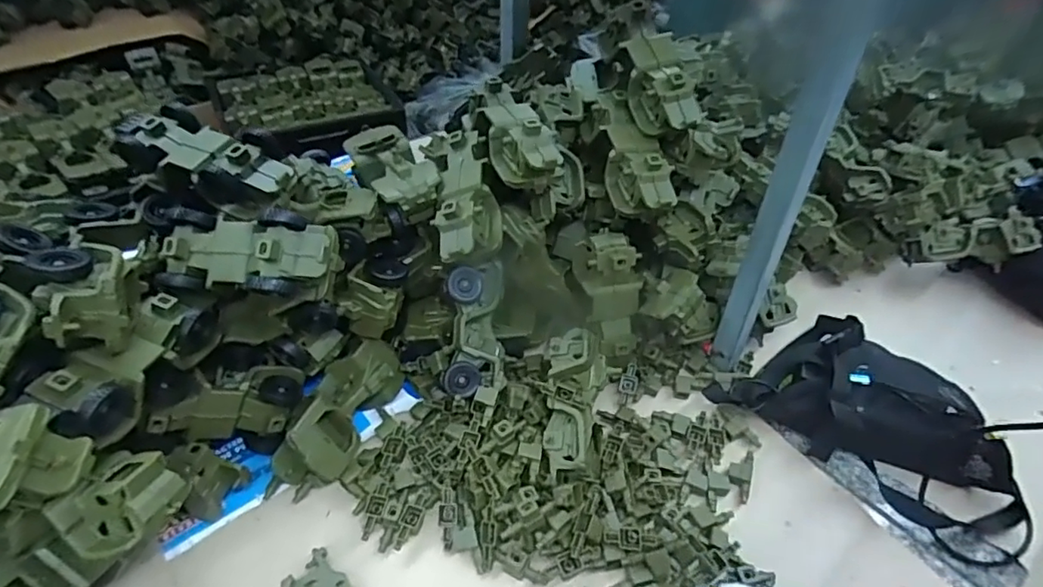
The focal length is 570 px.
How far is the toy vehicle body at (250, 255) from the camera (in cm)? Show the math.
Edges: (161, 248), (344, 264)
Real size ~ 18.5 cm
Size in the image = sqrt((344 - 161)**2 + (264 - 248)**2) = 184 px
Depth = focal length * real size / size in the image = 570 * 18.5 / 184 = 57.3 cm
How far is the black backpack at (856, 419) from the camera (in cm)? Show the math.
Edges: (734, 379), (1016, 560)
Real size ~ 39.9 cm
Size in the image = sqrt((1016 - 734)**2 + (560 - 379)**2) = 335 px
Depth = focal length * real size / size in the image = 570 * 39.9 / 335 = 67.9 cm
